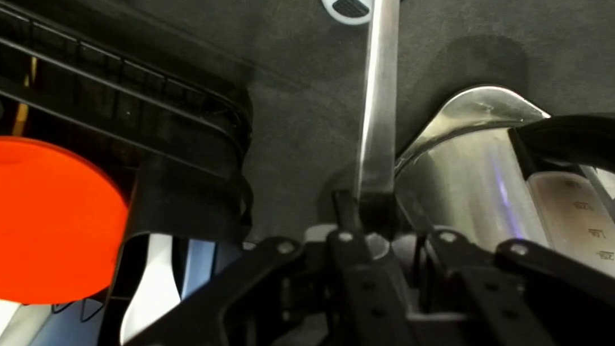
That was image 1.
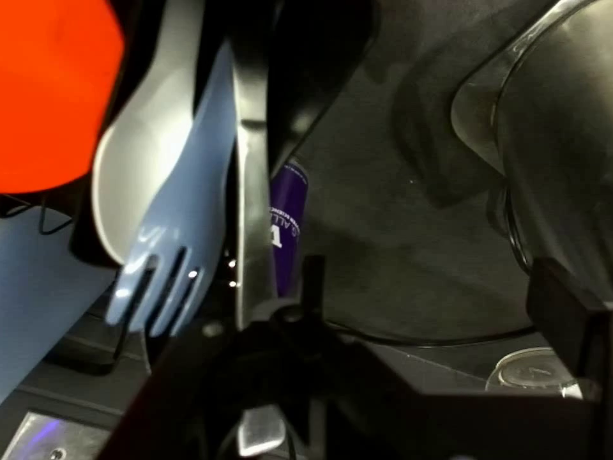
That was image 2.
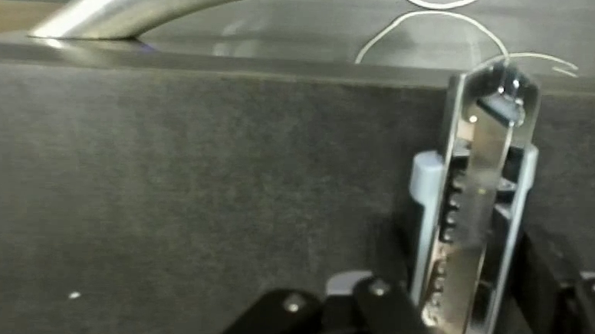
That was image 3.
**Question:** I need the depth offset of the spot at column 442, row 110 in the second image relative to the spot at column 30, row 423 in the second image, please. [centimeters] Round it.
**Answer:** -7

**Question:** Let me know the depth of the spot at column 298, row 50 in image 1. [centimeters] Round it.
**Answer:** 28

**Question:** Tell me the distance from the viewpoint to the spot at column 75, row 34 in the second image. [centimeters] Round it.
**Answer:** 23

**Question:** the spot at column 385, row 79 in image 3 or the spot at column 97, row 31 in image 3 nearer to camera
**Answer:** spot at column 385, row 79 in image 3

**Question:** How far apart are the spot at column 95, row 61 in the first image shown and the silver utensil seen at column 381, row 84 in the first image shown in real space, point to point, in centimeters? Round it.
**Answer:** 18

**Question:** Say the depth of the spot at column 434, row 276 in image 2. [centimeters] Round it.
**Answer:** 44

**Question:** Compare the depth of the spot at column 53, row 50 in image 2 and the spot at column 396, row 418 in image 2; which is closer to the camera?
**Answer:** spot at column 396, row 418 in image 2

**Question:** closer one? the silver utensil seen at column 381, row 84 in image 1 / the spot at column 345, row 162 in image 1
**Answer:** silver utensil seen at column 381, row 84 in image 1

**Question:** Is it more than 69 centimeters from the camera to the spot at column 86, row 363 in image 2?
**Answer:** No.

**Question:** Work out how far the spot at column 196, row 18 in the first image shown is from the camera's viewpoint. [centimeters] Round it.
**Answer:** 28

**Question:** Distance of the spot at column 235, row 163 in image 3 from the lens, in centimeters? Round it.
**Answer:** 17

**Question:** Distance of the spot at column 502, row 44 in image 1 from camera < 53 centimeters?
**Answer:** Yes.

